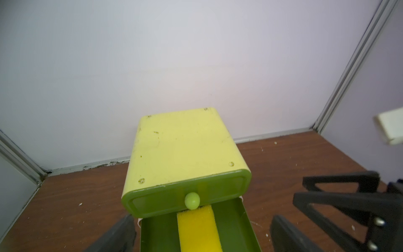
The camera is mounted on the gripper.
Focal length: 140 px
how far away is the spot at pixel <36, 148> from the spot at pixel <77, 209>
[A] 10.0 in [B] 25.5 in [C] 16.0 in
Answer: A
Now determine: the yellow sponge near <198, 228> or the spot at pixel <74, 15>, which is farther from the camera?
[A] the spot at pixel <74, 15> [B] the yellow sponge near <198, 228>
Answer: A
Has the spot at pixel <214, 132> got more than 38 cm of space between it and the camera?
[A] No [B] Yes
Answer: A
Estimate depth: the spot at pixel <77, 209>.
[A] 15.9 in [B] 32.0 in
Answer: A
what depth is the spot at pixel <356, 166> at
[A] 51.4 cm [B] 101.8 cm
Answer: A
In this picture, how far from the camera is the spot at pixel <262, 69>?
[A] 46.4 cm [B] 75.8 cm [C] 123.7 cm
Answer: A
